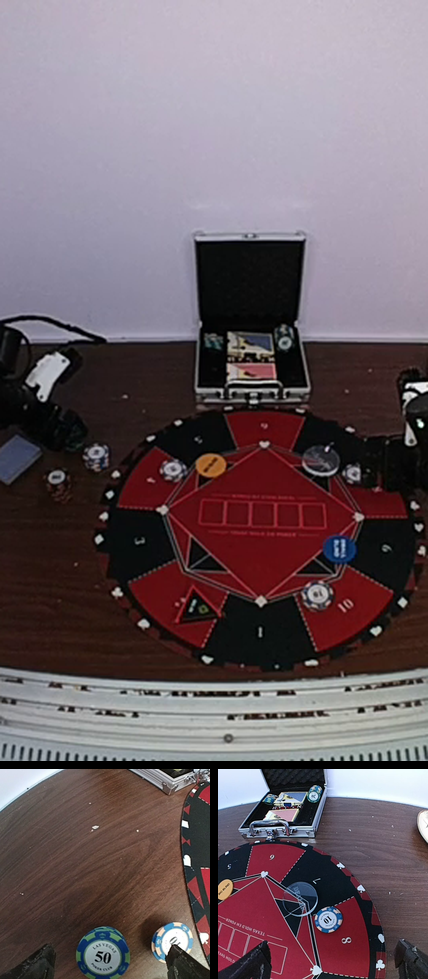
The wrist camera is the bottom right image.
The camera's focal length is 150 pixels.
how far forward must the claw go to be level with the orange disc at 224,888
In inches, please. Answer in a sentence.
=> Looking down the gripper's axis, the fingertips are behind the orange disc at 224,888 by 6.3 inches.
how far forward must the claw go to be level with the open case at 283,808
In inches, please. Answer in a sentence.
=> Looking down the gripper's axis, the fingertips are behind the open case at 283,808 by 13.7 inches.
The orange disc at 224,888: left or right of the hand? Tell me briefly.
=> The orange disc at 224,888 lies to the gripper's left.
